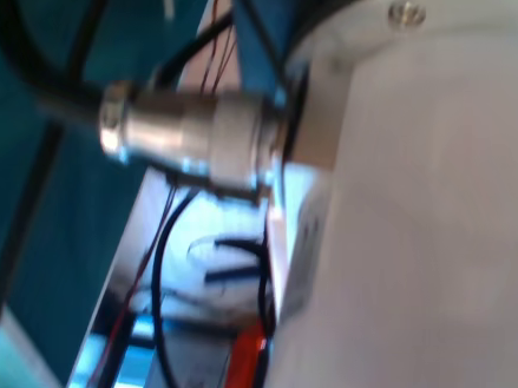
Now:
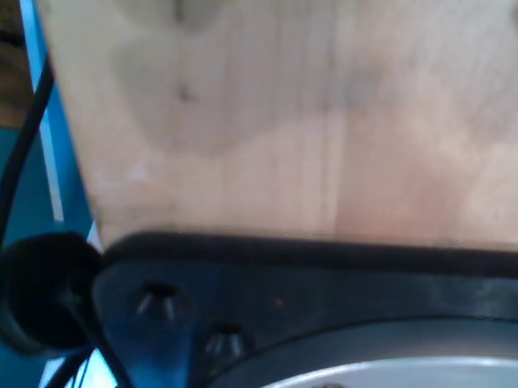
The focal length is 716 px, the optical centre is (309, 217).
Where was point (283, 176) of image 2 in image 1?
out of view
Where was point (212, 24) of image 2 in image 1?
out of view
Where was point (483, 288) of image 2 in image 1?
out of view
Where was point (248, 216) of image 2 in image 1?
out of view
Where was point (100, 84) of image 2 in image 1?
out of view
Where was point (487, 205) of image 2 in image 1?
out of view
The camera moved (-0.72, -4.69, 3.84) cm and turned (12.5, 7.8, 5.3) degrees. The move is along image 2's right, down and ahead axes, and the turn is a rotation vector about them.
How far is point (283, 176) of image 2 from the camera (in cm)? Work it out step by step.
In image 1: out of view, so can't triangulate
Depth ≈ 12.3 cm
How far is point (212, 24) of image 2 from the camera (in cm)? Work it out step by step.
In image 1: out of view, so can't triangulate
Depth ≈ 10.1 cm
